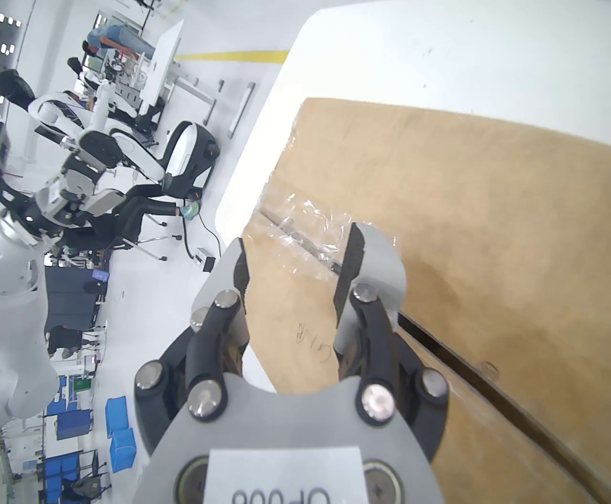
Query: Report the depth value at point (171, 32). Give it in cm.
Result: Roughly 150.0cm
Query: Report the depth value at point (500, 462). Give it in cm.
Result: Roughly 8.1cm
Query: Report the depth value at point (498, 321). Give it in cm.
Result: Roughly 9.5cm
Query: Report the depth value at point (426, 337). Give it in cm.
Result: Roughly 11.5cm
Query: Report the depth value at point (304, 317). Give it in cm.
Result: Roughly 17.5cm
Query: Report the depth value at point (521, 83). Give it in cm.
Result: Roughly 21.8cm
